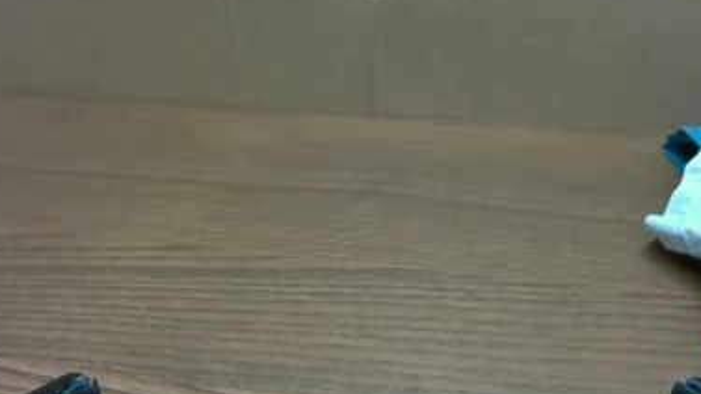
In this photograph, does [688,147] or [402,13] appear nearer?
[688,147]

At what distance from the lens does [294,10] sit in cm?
59.5

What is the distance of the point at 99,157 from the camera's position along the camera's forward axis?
56.6cm

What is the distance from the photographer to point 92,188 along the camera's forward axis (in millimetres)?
517

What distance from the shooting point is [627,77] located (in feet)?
1.846

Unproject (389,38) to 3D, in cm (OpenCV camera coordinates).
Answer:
(3.9, -15.7, 59.1)

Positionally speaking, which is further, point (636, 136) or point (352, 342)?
point (636, 136)

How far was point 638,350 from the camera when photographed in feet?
1.105

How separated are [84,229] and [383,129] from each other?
289 mm

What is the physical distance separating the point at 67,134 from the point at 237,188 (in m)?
0.219

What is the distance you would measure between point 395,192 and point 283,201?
0.091 m

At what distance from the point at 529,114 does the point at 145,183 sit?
1.215ft

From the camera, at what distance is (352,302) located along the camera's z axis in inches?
15.04

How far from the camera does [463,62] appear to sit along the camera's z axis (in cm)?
58.8

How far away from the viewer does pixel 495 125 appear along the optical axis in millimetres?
609

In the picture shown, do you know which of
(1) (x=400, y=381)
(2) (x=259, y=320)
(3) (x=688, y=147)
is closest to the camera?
(1) (x=400, y=381)

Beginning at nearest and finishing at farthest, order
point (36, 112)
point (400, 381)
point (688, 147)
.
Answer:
point (400, 381), point (688, 147), point (36, 112)

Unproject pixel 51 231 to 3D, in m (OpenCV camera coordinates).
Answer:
(-0.223, 0.025, 0.462)

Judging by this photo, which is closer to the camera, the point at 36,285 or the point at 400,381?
the point at 400,381

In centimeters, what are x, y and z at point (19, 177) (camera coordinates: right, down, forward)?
(-28.6, -1.7, 53.7)

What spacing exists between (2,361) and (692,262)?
1.435ft

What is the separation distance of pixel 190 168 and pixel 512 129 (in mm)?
312

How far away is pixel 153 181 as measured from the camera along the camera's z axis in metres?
0.525
